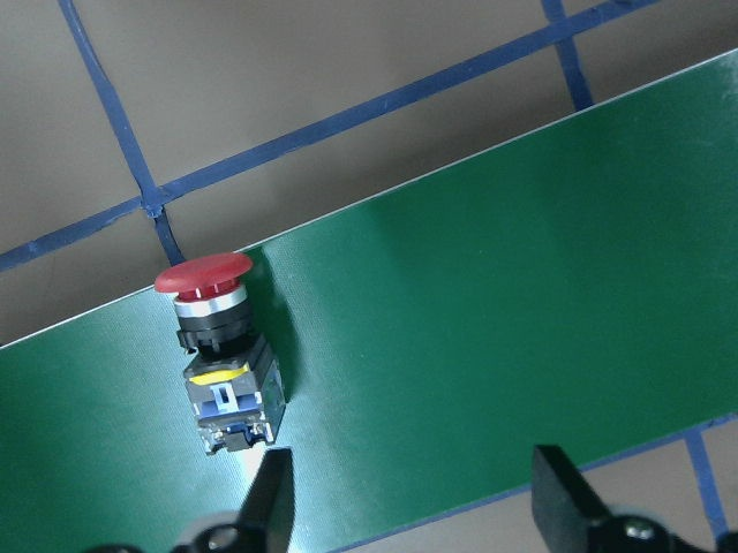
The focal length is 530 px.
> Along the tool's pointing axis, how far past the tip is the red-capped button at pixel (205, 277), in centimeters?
6 cm
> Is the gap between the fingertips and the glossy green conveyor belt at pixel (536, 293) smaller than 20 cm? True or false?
true
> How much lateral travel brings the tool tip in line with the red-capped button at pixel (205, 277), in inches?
3 in left
